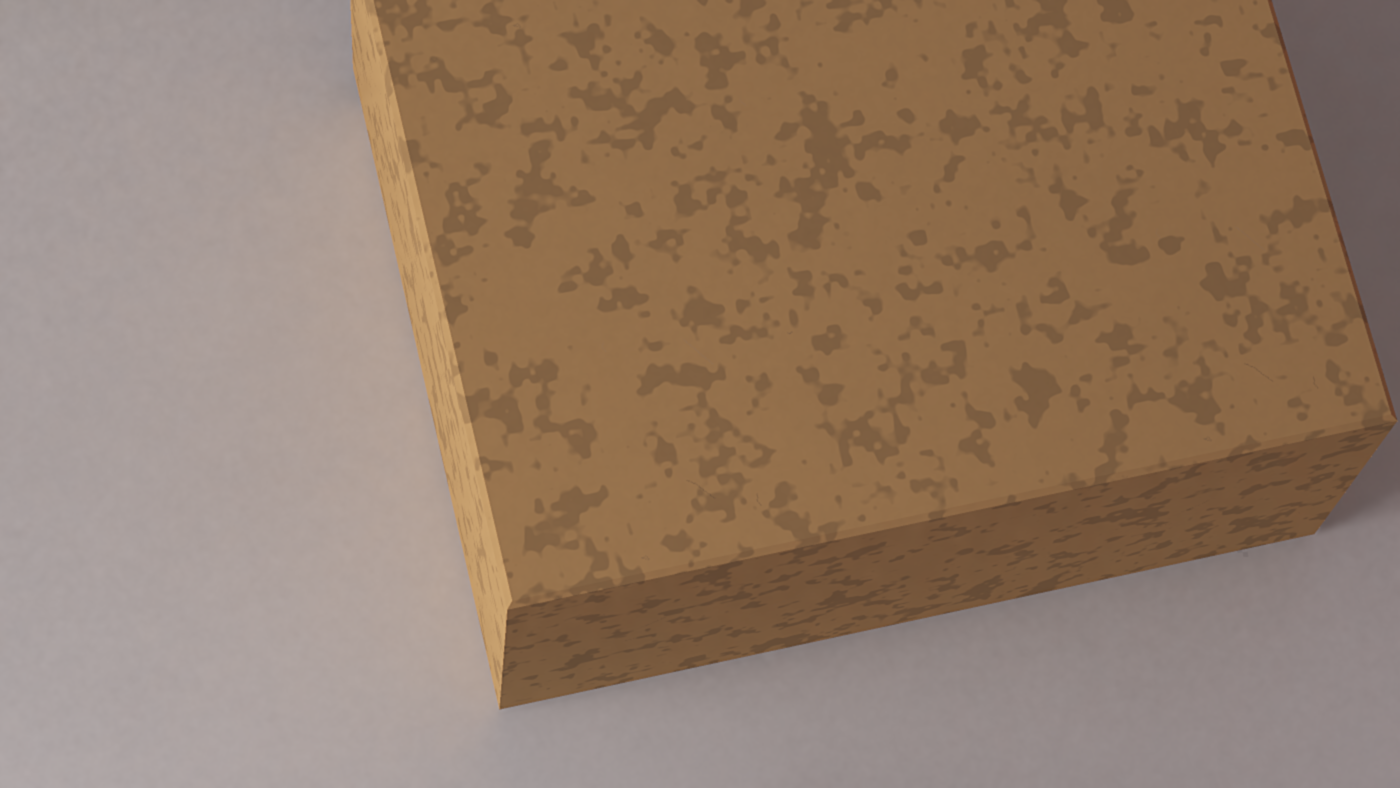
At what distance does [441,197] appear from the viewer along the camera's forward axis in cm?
53.5

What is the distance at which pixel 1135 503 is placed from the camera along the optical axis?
0.543 m

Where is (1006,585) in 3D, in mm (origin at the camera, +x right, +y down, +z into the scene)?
(42, 26, 570)

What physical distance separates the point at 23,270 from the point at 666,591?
11.4 cm

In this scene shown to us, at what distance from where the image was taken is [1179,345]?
1.755ft

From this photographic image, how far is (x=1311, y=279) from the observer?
539 mm

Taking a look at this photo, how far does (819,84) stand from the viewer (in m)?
0.543

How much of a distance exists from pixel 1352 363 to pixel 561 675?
112mm

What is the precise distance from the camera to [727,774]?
56.9 centimetres

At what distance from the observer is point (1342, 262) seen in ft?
1.771

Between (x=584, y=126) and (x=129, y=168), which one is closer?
(x=584, y=126)

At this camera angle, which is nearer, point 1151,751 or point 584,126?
point 584,126

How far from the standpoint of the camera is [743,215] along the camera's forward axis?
53.7 centimetres

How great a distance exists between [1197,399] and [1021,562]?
0.040 metres

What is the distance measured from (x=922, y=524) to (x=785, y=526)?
0.058 feet

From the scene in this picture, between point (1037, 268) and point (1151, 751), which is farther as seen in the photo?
point (1151, 751)

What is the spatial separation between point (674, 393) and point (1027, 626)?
3.00 inches

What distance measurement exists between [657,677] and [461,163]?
0.081m

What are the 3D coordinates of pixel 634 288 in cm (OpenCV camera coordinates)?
(-0.8, -1.3, 53.3)

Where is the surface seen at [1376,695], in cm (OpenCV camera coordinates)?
(9.3, 4.2, 57.8)

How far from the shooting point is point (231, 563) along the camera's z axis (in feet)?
1.882
